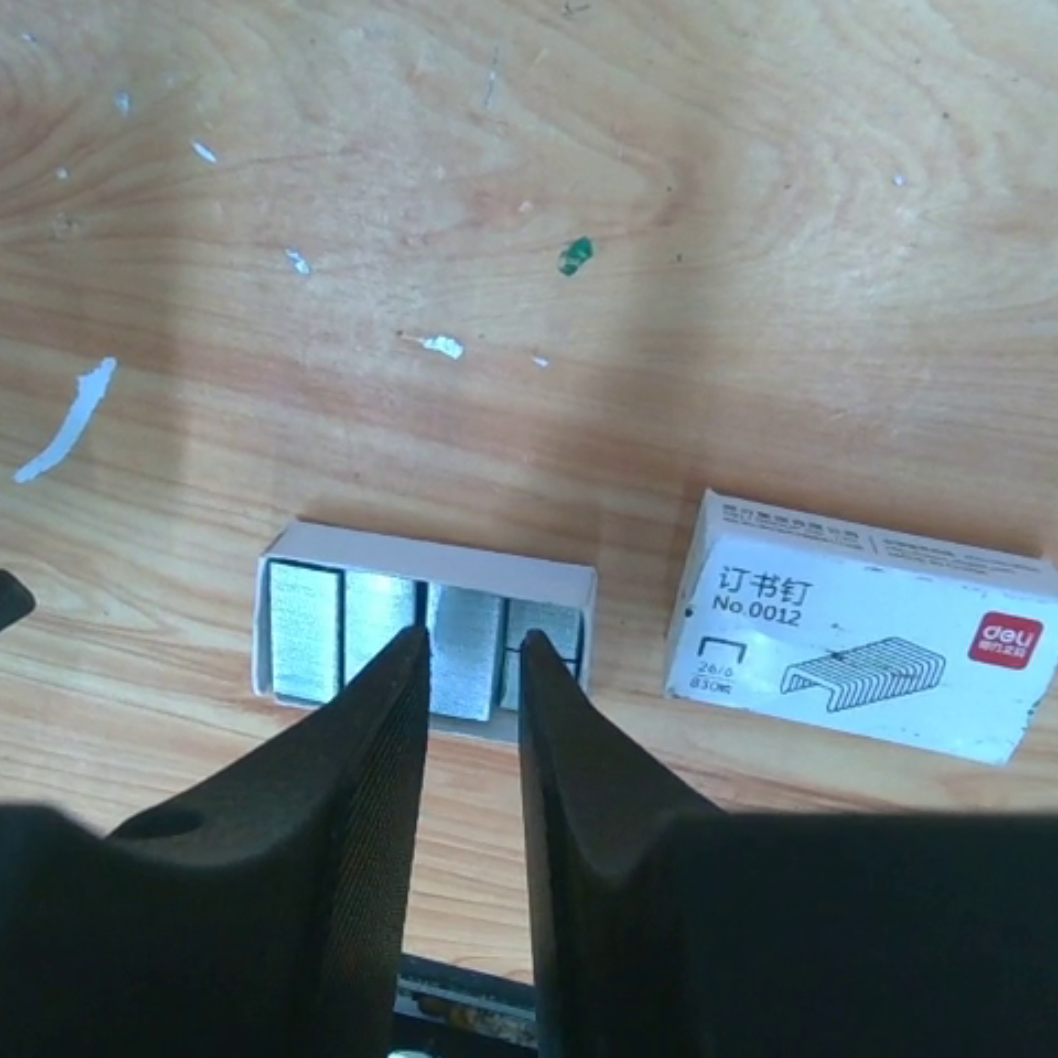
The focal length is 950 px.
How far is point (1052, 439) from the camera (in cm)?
14.1
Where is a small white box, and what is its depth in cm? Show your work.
Location: (858, 629)
Edge pixels: (682, 591), (1055, 670)
Size in the image = sqrt((1055 - 682)^2 + (670 - 591)^2) = 381 px
Physical size ≈ 5.5 cm
Distance from the camera = focal length * physical size / size in the image = 950 * 5.5 / 381 = 13.7 cm
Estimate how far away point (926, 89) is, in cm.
12.5
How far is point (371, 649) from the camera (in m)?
0.160
